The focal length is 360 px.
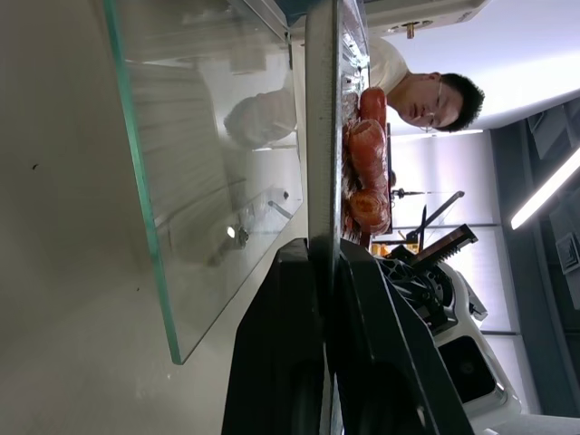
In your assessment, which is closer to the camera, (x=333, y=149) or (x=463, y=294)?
(x=333, y=149)

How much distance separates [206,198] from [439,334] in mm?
163

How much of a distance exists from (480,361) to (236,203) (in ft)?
0.564

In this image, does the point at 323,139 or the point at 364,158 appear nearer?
the point at 323,139

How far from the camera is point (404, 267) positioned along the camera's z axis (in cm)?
22.9

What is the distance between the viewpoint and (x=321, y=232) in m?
0.077

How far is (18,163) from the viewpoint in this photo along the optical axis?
10.4cm

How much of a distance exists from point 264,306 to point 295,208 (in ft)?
0.984

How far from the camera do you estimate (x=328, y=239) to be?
76mm

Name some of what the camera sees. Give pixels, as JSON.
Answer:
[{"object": "person", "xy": [427, 90]}]

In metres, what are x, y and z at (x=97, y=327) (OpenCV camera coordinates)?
(-0.068, 0.038, 0.125)

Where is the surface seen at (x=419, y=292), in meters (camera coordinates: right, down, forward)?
(0.081, 0.045, 0.221)

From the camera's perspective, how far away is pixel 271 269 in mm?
76

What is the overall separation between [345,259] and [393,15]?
32.2 centimetres

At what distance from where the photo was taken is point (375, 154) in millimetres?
137

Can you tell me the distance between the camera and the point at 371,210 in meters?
0.144

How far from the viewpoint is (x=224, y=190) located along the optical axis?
218 mm

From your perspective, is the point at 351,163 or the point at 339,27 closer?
the point at 339,27
